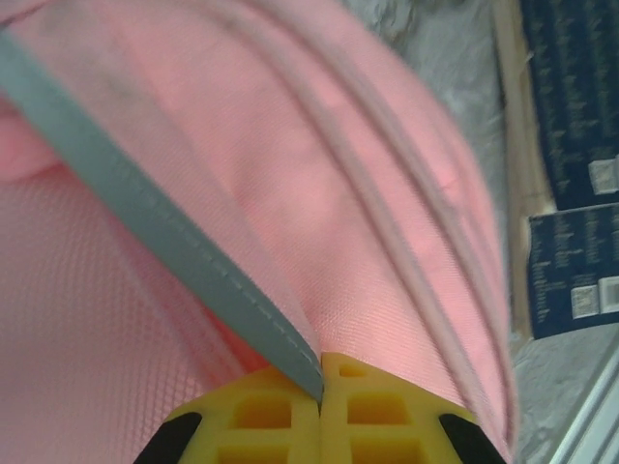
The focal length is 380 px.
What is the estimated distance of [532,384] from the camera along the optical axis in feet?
1.026

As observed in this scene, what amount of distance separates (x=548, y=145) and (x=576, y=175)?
0.107ft

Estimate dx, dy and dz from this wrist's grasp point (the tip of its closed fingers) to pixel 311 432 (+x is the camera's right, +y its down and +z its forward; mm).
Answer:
(-2, -4, -34)

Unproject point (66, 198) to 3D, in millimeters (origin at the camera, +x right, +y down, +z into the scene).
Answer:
(-53, -7, 80)

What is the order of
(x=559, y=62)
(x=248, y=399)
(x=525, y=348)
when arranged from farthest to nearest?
1. (x=525, y=348)
2. (x=559, y=62)
3. (x=248, y=399)

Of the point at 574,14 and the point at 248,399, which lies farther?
the point at 574,14

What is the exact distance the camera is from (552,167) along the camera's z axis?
0.272 meters

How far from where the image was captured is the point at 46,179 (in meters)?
0.081

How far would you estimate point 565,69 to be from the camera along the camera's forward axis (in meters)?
0.282

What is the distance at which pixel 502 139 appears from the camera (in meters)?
0.299

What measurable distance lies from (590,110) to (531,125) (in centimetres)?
5.7

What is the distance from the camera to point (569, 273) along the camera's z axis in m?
0.305

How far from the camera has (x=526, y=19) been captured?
0.275 m

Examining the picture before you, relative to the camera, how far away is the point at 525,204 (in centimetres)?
28.8

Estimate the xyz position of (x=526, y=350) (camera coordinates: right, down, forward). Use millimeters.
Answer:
(175, 97, 310)

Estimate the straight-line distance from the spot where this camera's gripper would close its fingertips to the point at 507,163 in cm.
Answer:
27.4

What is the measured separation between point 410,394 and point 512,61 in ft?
0.971

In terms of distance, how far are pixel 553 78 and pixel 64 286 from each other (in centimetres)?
33.0

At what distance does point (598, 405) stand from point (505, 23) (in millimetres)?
330

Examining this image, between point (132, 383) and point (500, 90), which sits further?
point (500, 90)

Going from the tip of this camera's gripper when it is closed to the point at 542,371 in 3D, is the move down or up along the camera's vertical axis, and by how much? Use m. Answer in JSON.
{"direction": "down", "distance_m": 0.082}

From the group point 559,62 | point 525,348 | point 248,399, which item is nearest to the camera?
point 248,399

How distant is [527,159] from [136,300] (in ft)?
0.949

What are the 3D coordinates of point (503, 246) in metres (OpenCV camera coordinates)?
(0.151, 0.012, 0.302)

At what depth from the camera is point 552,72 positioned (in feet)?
0.914

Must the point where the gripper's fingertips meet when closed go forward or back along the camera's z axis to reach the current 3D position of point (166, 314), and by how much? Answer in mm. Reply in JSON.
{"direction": "back", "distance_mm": 18}

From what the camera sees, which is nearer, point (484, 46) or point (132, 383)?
point (132, 383)
